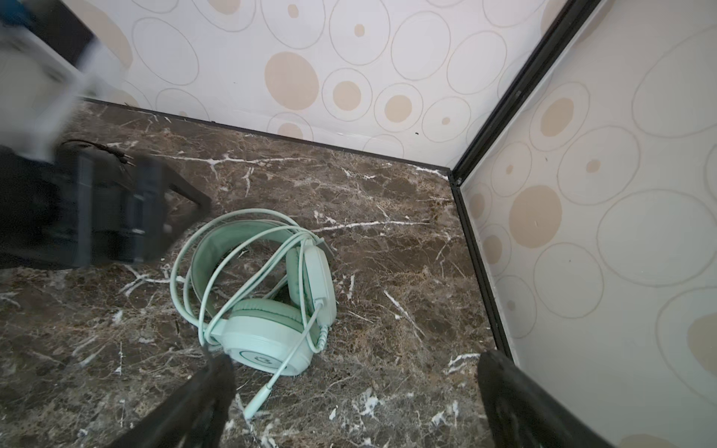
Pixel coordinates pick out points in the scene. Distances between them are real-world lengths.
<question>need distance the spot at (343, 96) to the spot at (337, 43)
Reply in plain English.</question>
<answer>The distance of the spot at (343, 96) from the spot at (337, 43) is about 92 mm.</answer>
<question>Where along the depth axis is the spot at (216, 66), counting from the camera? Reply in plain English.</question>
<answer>Along the camera's viewing axis, the spot at (216, 66) is 473 mm out.</answer>
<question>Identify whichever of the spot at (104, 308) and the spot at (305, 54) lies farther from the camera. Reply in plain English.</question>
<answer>Between the spot at (104, 308) and the spot at (305, 54), the one lying at greater depth is the spot at (305, 54).</answer>
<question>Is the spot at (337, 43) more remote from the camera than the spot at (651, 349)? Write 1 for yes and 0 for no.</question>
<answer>1</answer>
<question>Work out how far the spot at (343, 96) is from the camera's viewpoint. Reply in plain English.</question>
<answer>The depth at the spot at (343, 96) is 517 mm.</answer>
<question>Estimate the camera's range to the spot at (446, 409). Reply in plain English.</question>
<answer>The depth of the spot at (446, 409) is 327 mm.</answer>
